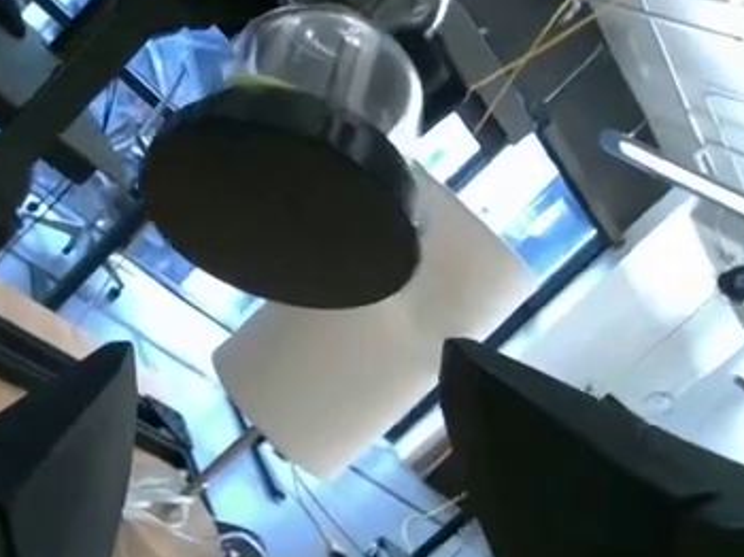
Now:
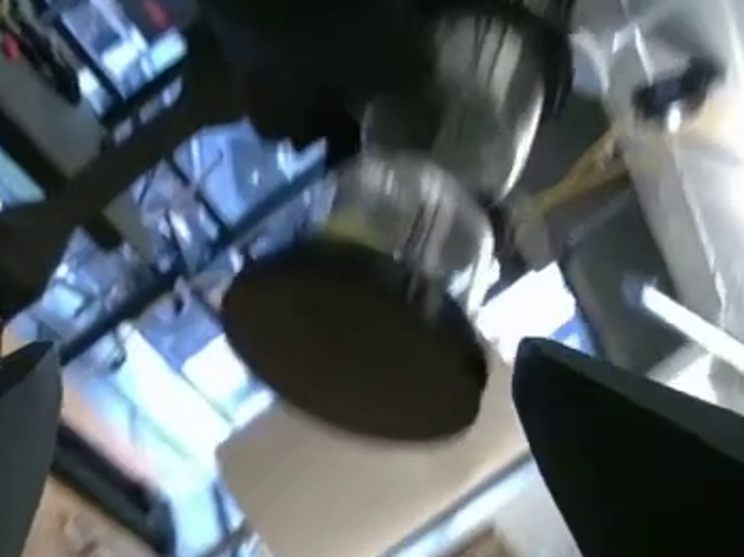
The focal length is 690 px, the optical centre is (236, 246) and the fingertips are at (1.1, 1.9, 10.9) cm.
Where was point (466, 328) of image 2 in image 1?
[399, 162]
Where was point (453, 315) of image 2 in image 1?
[385, 151]
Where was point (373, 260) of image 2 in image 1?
[290, 105]
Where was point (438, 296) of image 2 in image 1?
[368, 135]
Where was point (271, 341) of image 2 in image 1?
[195, 218]
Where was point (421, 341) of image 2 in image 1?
[356, 188]
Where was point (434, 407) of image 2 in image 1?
[382, 263]
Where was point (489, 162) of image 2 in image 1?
out of view
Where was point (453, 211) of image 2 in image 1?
[373, 46]
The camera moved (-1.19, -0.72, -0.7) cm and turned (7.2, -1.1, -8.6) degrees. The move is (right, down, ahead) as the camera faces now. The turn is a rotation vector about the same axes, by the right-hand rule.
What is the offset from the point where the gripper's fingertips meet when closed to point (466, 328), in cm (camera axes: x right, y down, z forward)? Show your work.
Match in image 1: (399, 162)
Lens distortion: small
Without the rotation = (399, 162) rotated by (-7.2, 1.1, 8.6) degrees = (416, 275)
Parallax in y = 275 − 328 = -53 px
Pixels from centre = 275 − 246 = 29 px
Depth = (focal length × move down − pixels from centre × move ahead) ÷ parallax = (690 × (-0.72) − 29 × (-0.7)) ÷ (-53) = (-496.8 − (-20.3)) ÷ (-53) = -476.5 ÷ (-53) = 9.0 cm
Right of the camera = (x − centre x) × depth ÷ focal length = (466 − 236) × 9.0 ÷ 690 = 3.0 cm
Down from the camera = (y − centre y) × depth ÷ focal length = (328 − 246) × 9.0 ÷ 690 = 1.1 cm
From the fingertips = (right, down, depth) − fingertips = (3.0, 1.1, 9.0) − (1.1, 1.9, 10.9) = (1.9, -0.8, -1.9) cm
Between the fingers? maybe
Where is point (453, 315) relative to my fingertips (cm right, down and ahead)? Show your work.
Match in image 1: (385, 151)
Lens distortion: small
Without the rotation = (385, 151) rotated by (-7.2, 1.1, 8.6) degrees = (404, 262)
Parallax in y = 262 − 315 = -53 px
Pixels from centre = 262 − 246 = 16 px
Depth = (focal length × move down − pixels from centre × move ahead) ÷ parallax = (690 × (-0.72) − 16 × (-0.7)) ÷ (-53) = (-496.8 − (-11.2)) ÷ (-53) = -485.6 ÷ (-53) = 9.2 cm
Right of the camera = (x − centre x) × depth ÷ focal length = (453 − 236) × 9.2 ÷ 690 = 2.9 cm
Down from the camera = (y − centre y) × depth ÷ focal length = (315 − 246) × 9.2 ÷ 690 = 0.9 cm
From the fingertips = (right, down, depth) − fingertips = (2.9, 0.9, 9.2) − (1.1, 1.9, 10.9) = (1.8, -1.0, -1.7) cm
Between the fingers? maybe
